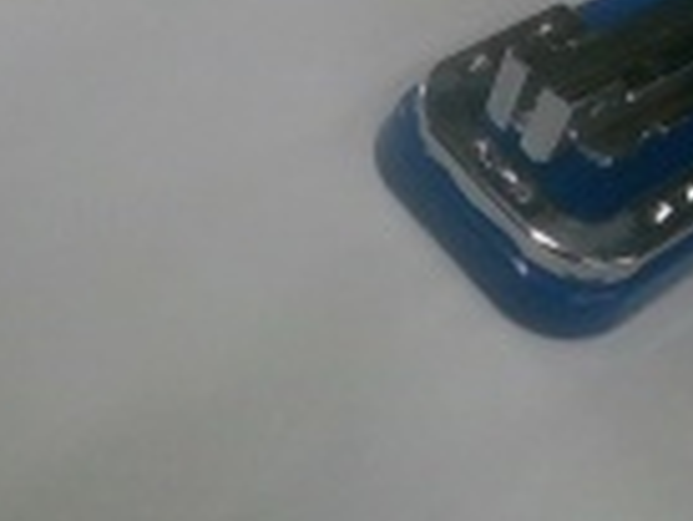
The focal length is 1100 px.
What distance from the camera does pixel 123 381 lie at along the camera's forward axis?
0.590 ft

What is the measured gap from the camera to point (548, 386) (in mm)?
192

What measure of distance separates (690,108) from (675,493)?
66mm

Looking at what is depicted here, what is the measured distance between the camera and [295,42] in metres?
0.23

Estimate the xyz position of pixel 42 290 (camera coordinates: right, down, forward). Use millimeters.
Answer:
(-52, 5, 187)

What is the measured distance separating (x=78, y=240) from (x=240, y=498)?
0.181 ft

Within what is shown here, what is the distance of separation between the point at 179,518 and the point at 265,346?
0.109ft

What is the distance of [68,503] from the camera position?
16.7 centimetres

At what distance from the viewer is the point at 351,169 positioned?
21.1 cm

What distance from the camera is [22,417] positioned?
17.4 cm

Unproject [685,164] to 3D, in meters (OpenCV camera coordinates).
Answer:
(0.061, -0.018, 0.201)

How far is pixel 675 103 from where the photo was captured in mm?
196

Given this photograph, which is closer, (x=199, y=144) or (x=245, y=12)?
(x=199, y=144)

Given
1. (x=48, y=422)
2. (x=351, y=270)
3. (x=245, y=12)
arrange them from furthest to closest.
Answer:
(x=245, y=12) > (x=351, y=270) > (x=48, y=422)

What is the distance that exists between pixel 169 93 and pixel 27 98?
2.8 cm

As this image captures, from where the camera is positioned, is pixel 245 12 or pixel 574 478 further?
pixel 245 12

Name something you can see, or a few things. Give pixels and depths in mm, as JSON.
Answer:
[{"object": "stapler", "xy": [670, 108], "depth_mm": 195}]

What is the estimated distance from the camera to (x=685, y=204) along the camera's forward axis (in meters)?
0.20
